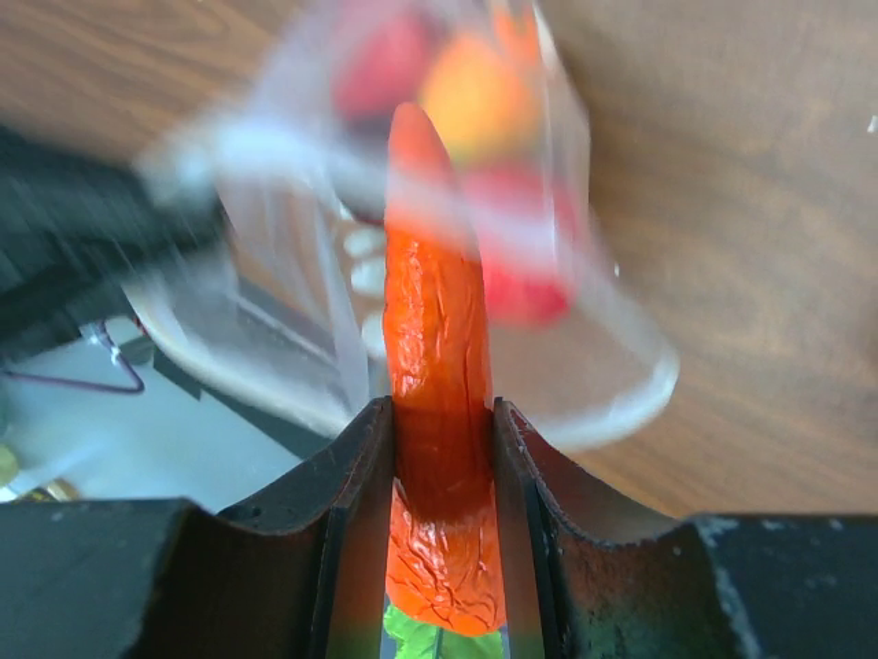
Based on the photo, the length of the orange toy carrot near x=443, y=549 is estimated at 10.1 cm.
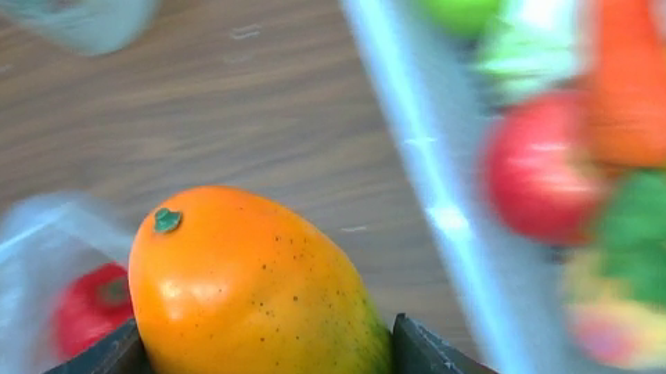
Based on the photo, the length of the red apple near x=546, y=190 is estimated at 7.3 cm.
